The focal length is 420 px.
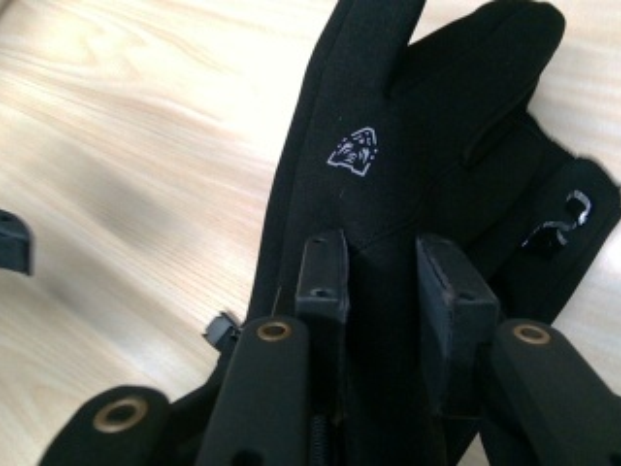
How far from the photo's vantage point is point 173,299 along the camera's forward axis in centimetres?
19.9

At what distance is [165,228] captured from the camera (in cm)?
21.3

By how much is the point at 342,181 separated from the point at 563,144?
0.384 feet

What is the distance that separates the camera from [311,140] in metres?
0.10

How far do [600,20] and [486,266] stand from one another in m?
0.12

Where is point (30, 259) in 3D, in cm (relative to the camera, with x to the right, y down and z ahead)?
(-9.9, 0.9, 15.4)

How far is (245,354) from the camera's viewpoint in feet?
0.21

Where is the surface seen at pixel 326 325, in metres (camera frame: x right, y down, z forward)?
(0.003, 0.016, 0.073)

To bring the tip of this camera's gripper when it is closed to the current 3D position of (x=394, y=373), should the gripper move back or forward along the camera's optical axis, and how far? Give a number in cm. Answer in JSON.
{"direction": "back", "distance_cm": 2.8}

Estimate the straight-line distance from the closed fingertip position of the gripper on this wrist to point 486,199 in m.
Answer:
0.04

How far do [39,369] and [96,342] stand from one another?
0.112ft

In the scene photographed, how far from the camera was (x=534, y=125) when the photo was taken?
0.516 ft

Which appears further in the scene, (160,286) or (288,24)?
(288,24)

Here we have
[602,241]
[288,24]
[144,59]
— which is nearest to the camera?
[602,241]

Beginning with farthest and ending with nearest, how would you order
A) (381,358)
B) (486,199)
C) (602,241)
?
(602,241) → (486,199) → (381,358)

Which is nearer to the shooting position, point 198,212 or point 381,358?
point 381,358

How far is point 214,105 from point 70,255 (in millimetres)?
110

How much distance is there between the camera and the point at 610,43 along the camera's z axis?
0.542 ft

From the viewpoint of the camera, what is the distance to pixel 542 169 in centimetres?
14.7

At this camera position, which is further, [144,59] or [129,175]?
[144,59]

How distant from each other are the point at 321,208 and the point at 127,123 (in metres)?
0.19

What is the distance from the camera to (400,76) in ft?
0.32

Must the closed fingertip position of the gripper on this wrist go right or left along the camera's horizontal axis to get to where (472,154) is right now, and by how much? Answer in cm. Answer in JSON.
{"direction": "right", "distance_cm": 2.5}

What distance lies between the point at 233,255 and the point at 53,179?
133 millimetres

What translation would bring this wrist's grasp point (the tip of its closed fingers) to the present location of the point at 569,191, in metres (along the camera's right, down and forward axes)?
(0.074, -0.023, 0.028)

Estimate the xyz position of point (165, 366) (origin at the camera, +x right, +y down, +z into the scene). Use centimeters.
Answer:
(-6.4, 5.9, 19.1)

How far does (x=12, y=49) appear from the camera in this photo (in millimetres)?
303
